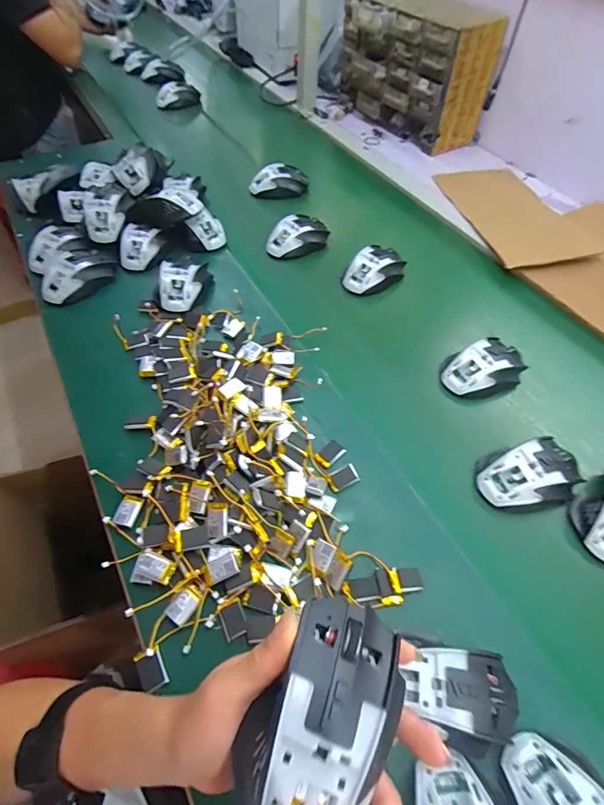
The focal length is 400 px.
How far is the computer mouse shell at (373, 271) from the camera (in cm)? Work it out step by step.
Edge pixels: (342, 275), (404, 275)
Physical size: about 9.8 cm
Apparent size = 404 - 342 = 62 px
Depth = focal length * physical size / apparent size = 400 * 9.8 / 62 = 63.2 cm
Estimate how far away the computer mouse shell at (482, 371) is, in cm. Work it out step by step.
Edge pixels: (439, 368), (527, 368)
Physical size: about 11.5 cm
Apparent size = 527 - 439 = 88 px
Depth = focal length * physical size / apparent size = 400 * 11.5 / 88 = 52.3 cm
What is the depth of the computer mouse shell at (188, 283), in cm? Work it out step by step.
Edge pixels: (157, 284), (211, 284)
Physical size: about 8.1 cm
Apparent size = 211 - 157 = 54 px
Depth = focal length * physical size / apparent size = 400 * 8.1 / 54 = 60.0 cm
